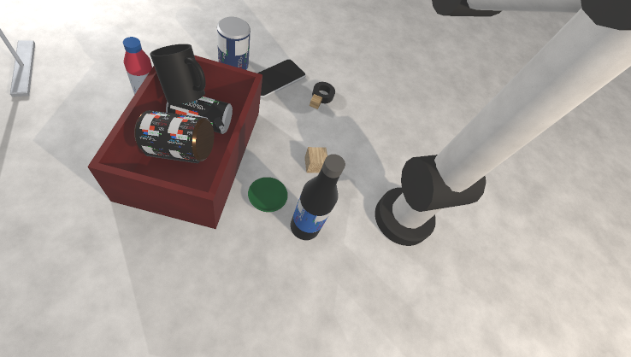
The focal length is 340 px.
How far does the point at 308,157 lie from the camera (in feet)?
2.39

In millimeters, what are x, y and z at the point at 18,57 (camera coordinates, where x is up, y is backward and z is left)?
(253, -701, 621)

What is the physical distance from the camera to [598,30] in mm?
320

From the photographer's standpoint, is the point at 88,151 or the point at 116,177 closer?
the point at 116,177

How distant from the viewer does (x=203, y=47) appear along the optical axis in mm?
874

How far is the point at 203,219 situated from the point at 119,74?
0.43m

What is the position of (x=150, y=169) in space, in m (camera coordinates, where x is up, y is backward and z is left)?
(0.018, -0.669, 0.326)

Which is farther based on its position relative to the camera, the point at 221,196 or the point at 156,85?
the point at 156,85

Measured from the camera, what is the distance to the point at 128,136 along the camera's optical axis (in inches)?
23.76

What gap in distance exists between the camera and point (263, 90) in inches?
32.68

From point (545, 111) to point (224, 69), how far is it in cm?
55.1

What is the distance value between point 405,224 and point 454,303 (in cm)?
17.6

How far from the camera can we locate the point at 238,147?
0.64 meters

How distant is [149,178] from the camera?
0.53 m

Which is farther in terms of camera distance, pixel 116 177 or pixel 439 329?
pixel 439 329

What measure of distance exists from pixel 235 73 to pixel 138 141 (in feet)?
0.79

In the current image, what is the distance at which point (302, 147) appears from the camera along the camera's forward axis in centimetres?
77.8

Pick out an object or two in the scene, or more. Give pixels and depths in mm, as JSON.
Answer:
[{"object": "bottle", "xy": [317, 199], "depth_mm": 537}, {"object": "block", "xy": [315, 159], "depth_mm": 720}, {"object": "can", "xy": [174, 135], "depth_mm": 546}, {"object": "bowl", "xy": [268, 194], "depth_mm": 695}]
